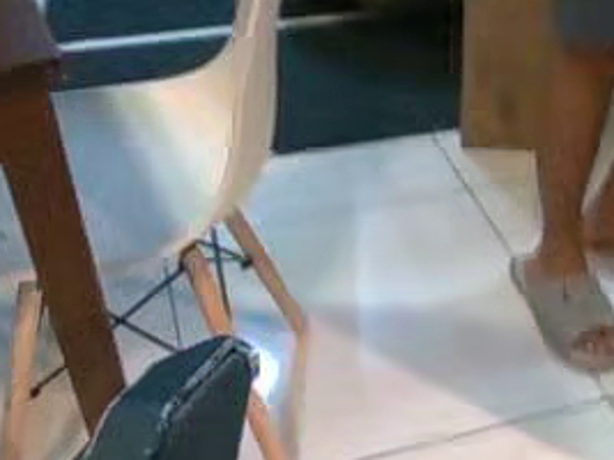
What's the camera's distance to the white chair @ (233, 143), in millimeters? about 925 millimetres
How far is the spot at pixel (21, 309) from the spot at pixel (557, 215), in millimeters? about 733 millimetres
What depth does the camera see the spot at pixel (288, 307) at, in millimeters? about 1340 millimetres
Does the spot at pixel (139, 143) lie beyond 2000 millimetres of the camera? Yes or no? no
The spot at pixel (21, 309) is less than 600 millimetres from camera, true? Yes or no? no
